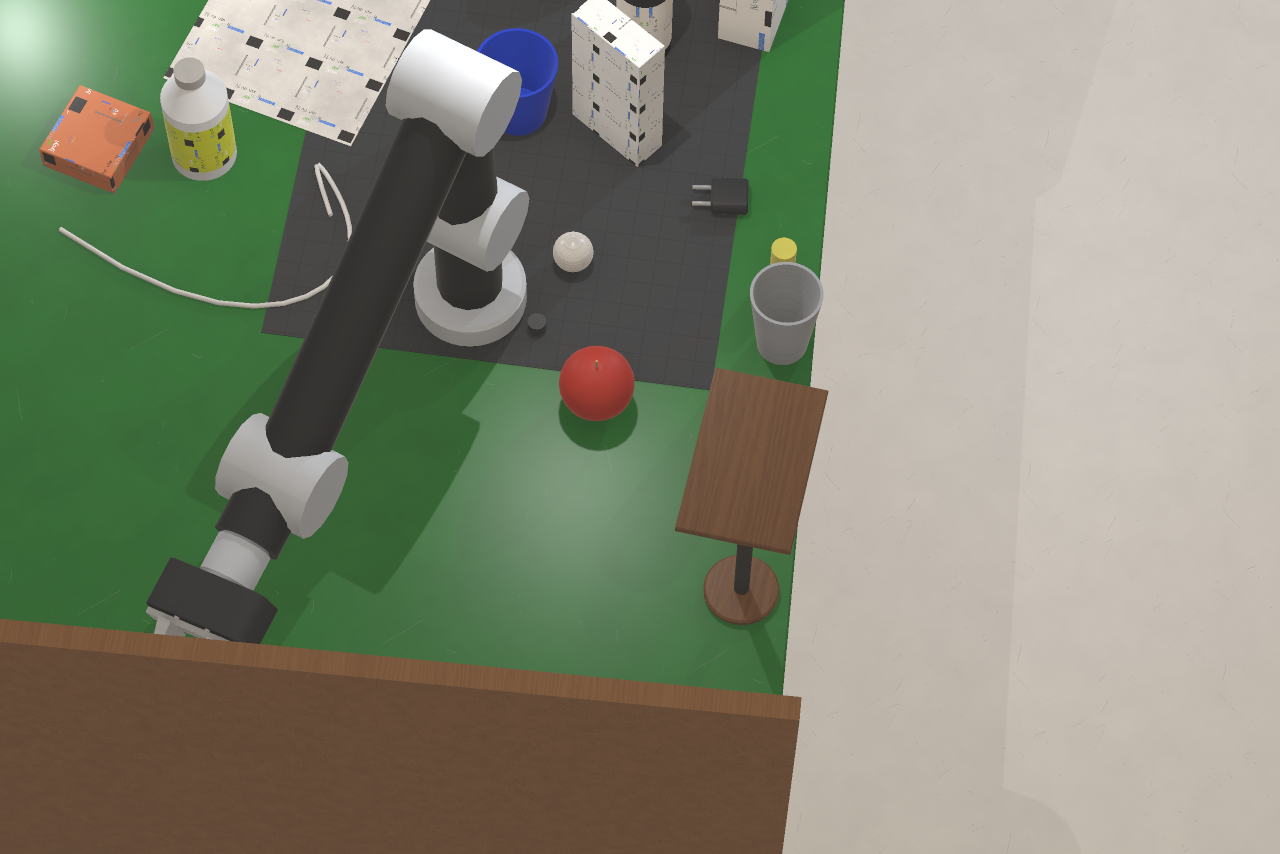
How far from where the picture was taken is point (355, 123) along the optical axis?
3475 mm

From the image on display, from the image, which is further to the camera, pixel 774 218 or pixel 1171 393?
pixel 1171 393

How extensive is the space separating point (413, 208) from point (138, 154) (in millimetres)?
515

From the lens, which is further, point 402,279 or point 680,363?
point 680,363

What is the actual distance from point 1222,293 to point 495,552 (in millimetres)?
1336

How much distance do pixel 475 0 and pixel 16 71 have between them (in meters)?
0.474

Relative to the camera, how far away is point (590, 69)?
11.090ft

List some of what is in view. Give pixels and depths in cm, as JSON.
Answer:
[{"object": "cap", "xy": [536, 324], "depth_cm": 335.2}, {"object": "bottle", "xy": [198, 121], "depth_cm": 335.1}]

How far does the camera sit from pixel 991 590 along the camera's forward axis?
13.262ft

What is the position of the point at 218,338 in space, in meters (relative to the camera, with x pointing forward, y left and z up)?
(3.356, 0.411, 0.086)

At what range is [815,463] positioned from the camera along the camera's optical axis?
4119 millimetres

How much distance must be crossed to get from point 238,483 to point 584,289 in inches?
17.81

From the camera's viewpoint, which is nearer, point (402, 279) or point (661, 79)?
point (402, 279)

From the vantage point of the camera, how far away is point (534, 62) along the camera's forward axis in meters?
3.456

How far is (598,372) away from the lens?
3266mm

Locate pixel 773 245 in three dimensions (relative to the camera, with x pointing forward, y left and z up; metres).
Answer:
(3.364, -0.131, 0.177)

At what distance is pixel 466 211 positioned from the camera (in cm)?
317.1

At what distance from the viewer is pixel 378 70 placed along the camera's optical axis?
138.01 inches
